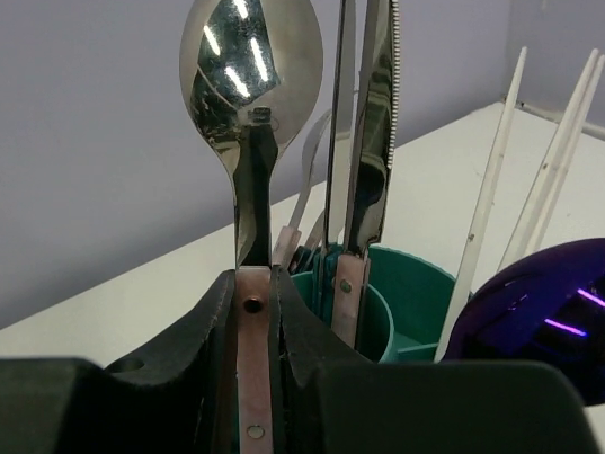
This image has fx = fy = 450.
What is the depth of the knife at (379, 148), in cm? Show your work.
Physical size ≈ 1.4 cm
Edge pixels: (352, 146), (394, 150)
Size in the image = √((394 - 352)² + (150 - 146)²) = 42 px
Depth = focal length × physical size / size in the image = 450 × 1.4 / 42 = 15.0 cm
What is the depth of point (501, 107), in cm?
48.4
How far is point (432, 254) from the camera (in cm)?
34.1
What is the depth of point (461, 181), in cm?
40.0
